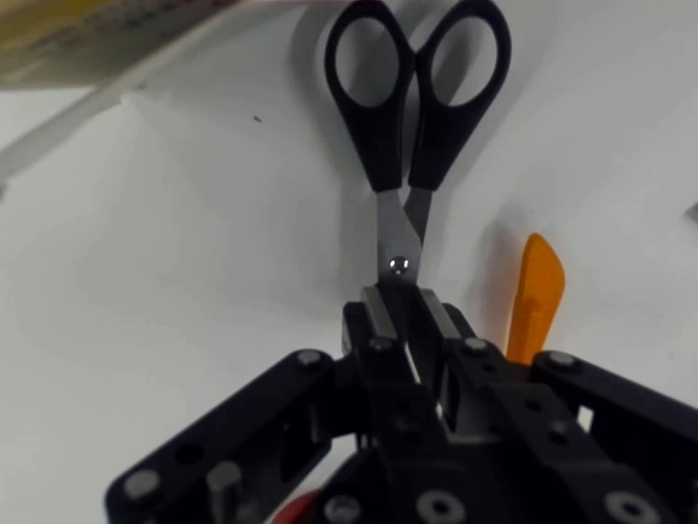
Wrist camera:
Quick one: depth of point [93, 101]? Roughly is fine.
About 0.06 m.
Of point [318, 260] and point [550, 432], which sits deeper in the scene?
Point [318, 260].
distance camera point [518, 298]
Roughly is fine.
About 0.17 m.
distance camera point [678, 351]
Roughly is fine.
About 0.19 m.
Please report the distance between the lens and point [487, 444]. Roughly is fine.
About 0.09 m.
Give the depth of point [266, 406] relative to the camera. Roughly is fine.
About 0.10 m.
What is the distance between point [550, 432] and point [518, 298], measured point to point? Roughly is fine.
About 0.09 m.
